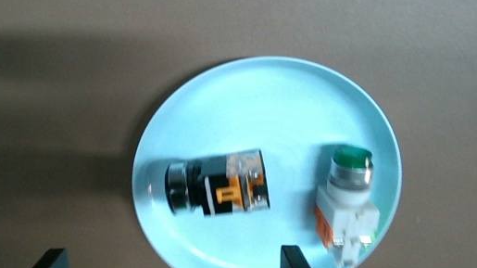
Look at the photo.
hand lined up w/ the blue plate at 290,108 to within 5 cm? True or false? false
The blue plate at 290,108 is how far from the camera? 24.5 cm
